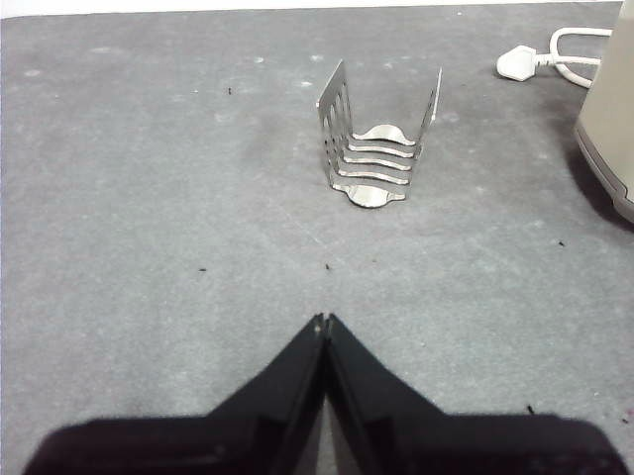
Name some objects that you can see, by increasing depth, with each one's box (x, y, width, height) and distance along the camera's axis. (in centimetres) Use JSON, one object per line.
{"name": "beige appliance", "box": [575, 0, 59, 223], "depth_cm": 30.3}
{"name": "silver metal rack", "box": [316, 60, 126, 148], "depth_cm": 33.7}
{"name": "white power plug", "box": [496, 46, 41, 35], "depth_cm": 46.1}

